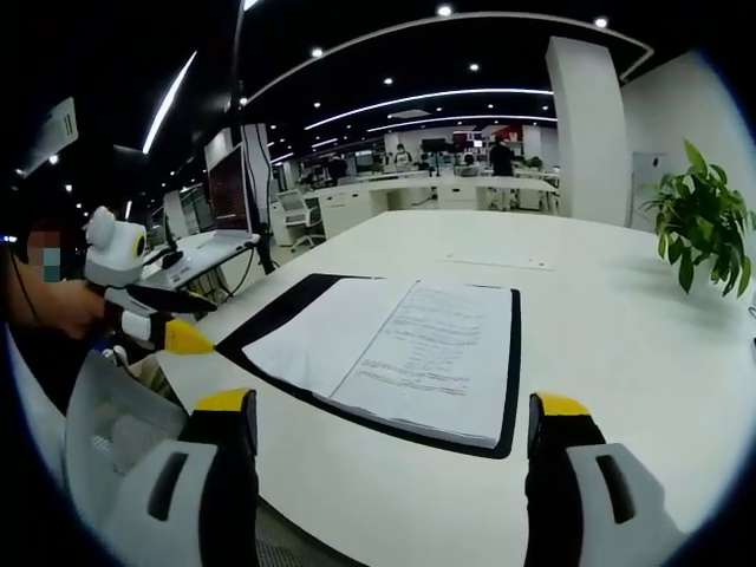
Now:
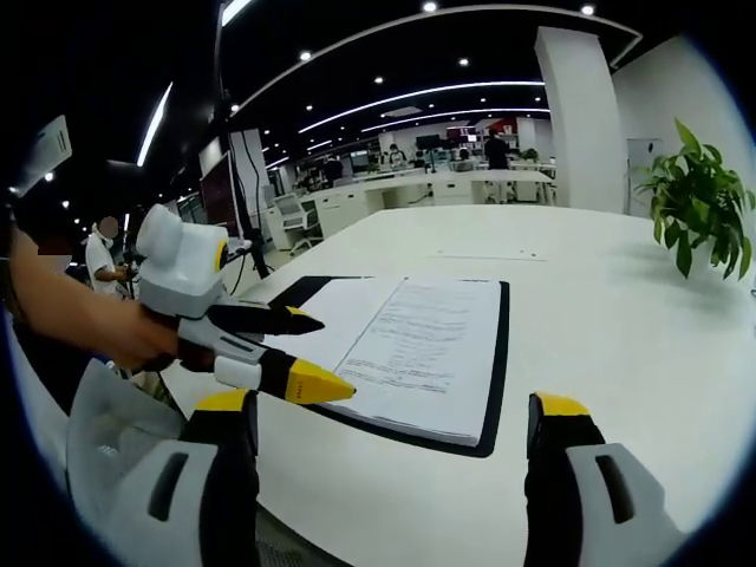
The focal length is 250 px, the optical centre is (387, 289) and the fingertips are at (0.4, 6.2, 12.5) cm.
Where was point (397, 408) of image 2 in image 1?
[416, 410]
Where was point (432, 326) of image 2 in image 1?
[448, 330]
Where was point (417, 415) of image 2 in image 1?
[436, 417]
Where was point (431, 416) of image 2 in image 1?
[450, 418]
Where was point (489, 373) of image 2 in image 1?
[505, 378]
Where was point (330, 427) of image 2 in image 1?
[343, 427]
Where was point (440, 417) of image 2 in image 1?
[458, 420]
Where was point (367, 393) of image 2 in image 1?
[385, 395]
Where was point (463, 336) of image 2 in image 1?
[478, 340]
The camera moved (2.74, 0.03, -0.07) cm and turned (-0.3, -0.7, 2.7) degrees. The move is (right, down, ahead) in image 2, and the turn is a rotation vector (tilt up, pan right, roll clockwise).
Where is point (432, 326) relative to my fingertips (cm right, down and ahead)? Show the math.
Same point in image 1: (448, 330)
Lens distortion: small
Corrected for the turn = (448, 330) rotated by (0.3, 0.7, -2.7) degrees = (453, 326)
Shift in x = 453 - 432 = 21 px
Pixels from centre = 453 - 387 = 66 px
Depth = (focal length * move right - pixels from centre * move ahead) / shift = (250 * 2.74 - 66 * (-0.07)) / 21 = (685 - (-4.62)) / 21 = 689.62 / 21 = 32.8 cm
Right of the camera ≈ 6.1 cm
Down from the camera ≈ 4.9 cm
Offset = (right, down, depth) - fingertips = (6.1, 4.9, 32.8) - (0.4, 6.2, 12.5) = (5.7, -1.3, 20.3) cm
Between the fingers? no
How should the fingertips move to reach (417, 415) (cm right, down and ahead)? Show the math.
Same point in image 1: (436, 417)
Lens distortion: too large to triangulate
Depth by eye ≈ 21.8 cm
Right of the camera ≈ 2.9 cm
Down from the camera ≈ 12.1 cm
Offset = (right, down, depth) - fingertips = (2.9, 12.1, 21.8) - (0.4, 6.2, 12.5) = (2.5, 5.9, 9.3) cm
Between the fingers? no
